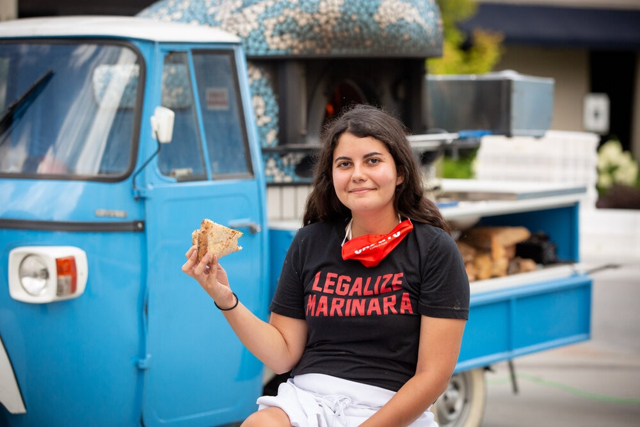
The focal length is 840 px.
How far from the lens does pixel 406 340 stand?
2.65 meters

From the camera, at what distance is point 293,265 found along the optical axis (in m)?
2.85

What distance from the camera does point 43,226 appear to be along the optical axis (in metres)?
3.67

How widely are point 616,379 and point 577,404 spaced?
81 centimetres

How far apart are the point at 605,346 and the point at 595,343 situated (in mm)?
144

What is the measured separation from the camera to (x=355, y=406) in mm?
2639

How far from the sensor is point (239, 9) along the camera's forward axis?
486 centimetres

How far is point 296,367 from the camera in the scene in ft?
9.32

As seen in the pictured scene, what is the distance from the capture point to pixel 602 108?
20.4m

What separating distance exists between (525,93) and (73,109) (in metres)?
3.33

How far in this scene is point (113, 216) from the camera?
3.74 metres

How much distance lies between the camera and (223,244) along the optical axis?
8.48ft

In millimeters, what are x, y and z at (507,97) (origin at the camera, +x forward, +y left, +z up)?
(5824, -1301, 805)

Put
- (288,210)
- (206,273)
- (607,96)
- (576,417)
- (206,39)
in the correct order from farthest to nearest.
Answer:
(607,96) → (576,417) → (288,210) → (206,39) → (206,273)

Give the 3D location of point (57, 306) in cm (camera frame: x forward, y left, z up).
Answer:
(366, 114, -41)

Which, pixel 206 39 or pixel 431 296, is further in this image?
pixel 206 39

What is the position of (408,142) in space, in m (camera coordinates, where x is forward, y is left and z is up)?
(2.81, -0.29, 0.24)

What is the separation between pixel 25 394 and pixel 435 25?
3.39 metres

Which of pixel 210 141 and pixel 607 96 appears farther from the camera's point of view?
pixel 607 96

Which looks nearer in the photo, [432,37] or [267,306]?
[267,306]

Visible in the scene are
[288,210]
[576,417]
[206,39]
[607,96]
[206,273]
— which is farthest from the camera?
[607,96]

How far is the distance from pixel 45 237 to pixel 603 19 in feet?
53.7

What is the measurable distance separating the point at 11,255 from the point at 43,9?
9399 mm
